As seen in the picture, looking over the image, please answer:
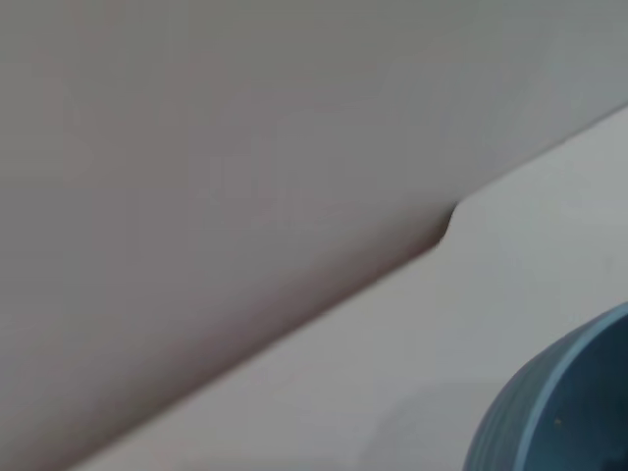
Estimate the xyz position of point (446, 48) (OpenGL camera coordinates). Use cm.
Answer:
(7.6, 10.3, -32.7)

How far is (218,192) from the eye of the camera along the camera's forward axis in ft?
0.941

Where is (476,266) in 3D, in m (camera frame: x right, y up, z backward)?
(0.116, -0.019, -0.411)

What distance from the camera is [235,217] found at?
304 millimetres

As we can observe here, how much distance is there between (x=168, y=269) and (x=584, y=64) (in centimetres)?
33.5

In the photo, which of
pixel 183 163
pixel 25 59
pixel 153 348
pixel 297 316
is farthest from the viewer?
pixel 297 316

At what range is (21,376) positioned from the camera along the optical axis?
279mm

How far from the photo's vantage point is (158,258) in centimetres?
28.9

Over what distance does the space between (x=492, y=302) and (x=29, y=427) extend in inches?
10.92

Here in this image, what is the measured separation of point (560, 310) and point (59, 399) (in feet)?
0.981

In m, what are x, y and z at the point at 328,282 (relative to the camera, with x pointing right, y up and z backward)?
(0.014, -0.029, -0.394)

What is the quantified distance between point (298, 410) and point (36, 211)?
7.01 inches

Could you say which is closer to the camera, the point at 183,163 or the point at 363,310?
the point at 183,163

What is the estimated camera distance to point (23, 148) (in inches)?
8.48

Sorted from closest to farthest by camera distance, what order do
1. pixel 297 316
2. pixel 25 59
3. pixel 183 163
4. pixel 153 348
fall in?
pixel 25 59, pixel 183 163, pixel 153 348, pixel 297 316

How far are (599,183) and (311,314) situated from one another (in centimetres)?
25.4

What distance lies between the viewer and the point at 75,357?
0.961 ft

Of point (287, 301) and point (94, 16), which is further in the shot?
point (287, 301)

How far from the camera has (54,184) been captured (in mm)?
232

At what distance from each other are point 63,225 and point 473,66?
24.3 cm

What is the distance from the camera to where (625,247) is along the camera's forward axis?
1.389 feet

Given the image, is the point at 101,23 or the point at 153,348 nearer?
the point at 101,23

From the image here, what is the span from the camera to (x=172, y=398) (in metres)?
0.360
